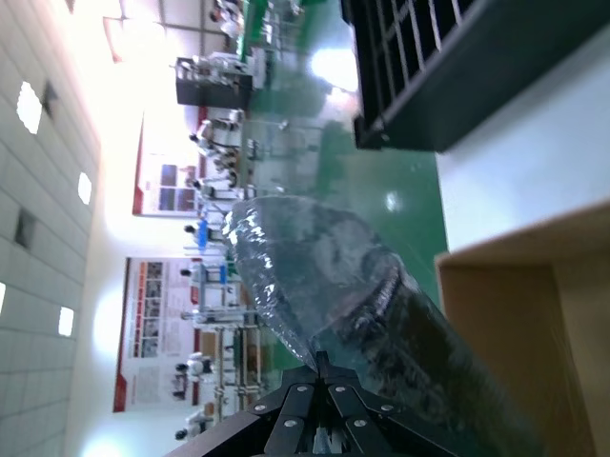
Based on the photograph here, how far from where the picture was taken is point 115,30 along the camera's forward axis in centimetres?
722.9

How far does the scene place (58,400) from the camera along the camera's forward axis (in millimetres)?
6048

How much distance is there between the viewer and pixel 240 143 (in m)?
4.73

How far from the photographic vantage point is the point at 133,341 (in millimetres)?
6805

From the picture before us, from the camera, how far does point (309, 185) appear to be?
14.143 feet

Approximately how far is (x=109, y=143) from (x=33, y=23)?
298.0 centimetres

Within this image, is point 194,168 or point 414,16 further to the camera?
point 194,168

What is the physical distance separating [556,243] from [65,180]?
7.03m

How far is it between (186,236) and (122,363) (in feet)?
8.47

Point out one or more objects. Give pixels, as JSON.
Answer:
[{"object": "bag", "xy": [323, 276]}]

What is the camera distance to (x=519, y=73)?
0.45 metres

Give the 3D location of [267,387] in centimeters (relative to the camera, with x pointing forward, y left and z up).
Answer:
(604.0, 56.8, -261.6)

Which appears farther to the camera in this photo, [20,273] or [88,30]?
[88,30]

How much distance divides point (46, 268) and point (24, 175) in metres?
1.50

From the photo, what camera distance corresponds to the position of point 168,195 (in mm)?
7702

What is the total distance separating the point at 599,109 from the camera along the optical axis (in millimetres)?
390

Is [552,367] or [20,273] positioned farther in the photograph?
[20,273]

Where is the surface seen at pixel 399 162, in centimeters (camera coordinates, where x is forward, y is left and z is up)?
(244.9, -63.8, 42.2)
